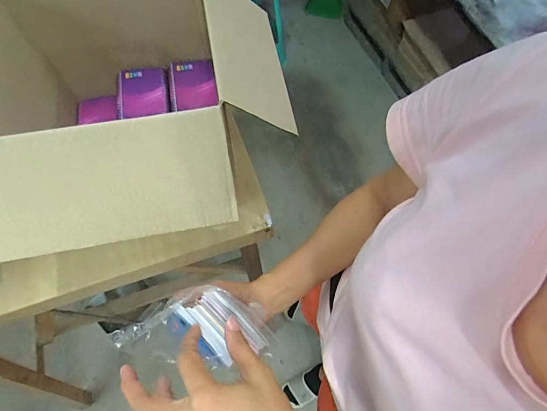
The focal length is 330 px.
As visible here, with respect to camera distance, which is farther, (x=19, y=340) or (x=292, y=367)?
(x=292, y=367)

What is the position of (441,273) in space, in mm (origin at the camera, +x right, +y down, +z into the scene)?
(110, 45, 216)

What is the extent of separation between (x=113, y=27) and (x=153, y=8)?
85 mm

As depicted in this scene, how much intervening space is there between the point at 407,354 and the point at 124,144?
13.68 inches

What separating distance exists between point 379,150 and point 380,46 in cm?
65.9

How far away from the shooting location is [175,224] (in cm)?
40.3

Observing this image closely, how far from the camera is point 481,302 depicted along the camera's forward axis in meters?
0.197

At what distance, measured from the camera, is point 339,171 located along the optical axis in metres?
2.104

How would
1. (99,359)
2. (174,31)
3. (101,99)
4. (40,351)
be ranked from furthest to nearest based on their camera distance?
(99,359)
(40,351)
(101,99)
(174,31)

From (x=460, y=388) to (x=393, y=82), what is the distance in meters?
2.199

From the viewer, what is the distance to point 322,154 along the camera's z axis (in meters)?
2.040

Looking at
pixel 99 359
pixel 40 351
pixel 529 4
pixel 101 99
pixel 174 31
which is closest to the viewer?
pixel 174 31

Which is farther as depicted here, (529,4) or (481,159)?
(529,4)

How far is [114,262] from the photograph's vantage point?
0.610m

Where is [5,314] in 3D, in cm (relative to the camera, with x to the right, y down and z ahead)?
(-47.6, 19.4, 58.3)

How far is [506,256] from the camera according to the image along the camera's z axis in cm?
19.1

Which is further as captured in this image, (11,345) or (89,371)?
(89,371)

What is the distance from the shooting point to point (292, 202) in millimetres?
2047

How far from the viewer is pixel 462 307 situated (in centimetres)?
20.5

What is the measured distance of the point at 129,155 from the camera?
0.379 m

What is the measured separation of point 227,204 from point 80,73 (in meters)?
0.457

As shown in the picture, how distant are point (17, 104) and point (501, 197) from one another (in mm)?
744

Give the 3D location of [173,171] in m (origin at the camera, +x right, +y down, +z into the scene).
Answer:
(-0.118, -0.040, 0.390)
